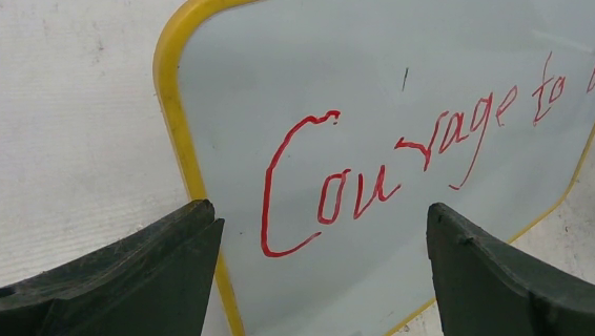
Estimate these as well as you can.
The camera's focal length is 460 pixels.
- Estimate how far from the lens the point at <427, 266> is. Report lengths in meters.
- Close to 0.317 m.
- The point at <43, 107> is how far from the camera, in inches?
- The camera is 13.4 in from the point at <43, 107>.
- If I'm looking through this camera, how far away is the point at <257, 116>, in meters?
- 0.161 m or so.
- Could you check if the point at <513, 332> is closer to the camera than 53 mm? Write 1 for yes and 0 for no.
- 0
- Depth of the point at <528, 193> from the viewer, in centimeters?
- 36.4 cm or so.
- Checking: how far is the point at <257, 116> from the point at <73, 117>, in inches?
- 9.4 in
